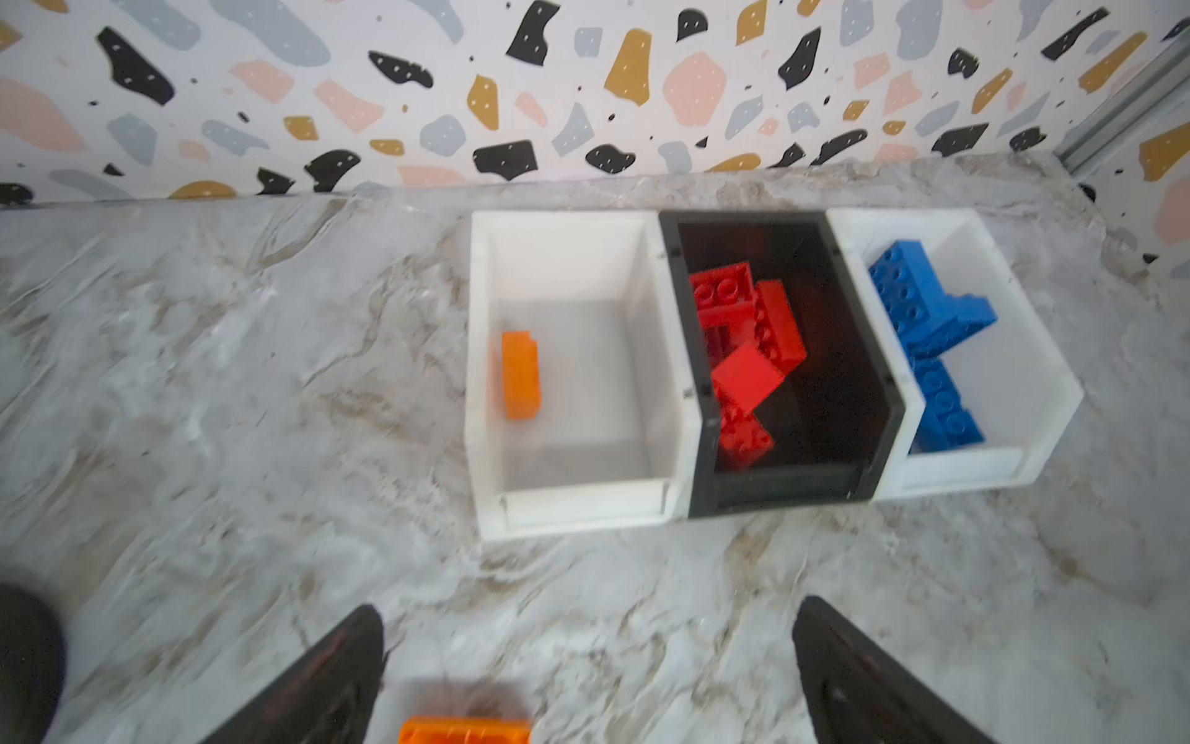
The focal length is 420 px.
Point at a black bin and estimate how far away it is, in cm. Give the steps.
Location: (832, 414)
Edges: (772, 213), (801, 504)
Apparent size = √((801 − 772)² + (504 − 213)²) = 292 px
Actual size ≈ 18.1 cm
Depth = focal length × actual size / apparent size = 420 × 18.1 / 292 = 26.0 cm
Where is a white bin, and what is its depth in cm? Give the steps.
Location: (1010, 373)
Edges: (939, 209), (985, 488)
Apparent size = √((985 − 939)² + (488 − 209)²) = 283 px
Actual size ≈ 18.4 cm
Depth = focal length × actual size / apparent size = 420 × 18.4 / 283 = 27.3 cm
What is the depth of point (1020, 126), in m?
0.47
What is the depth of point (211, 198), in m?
0.35
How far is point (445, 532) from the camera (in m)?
0.26
